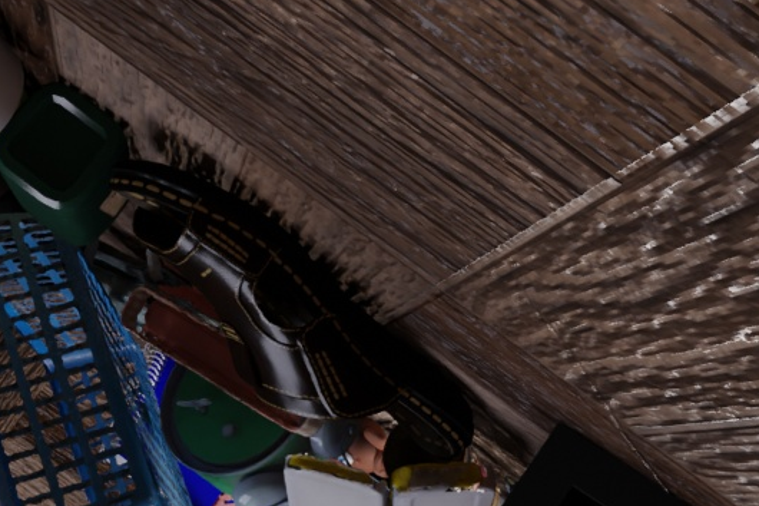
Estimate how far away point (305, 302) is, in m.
0.689
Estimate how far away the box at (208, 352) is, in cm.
88.7
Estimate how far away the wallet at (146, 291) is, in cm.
104.3
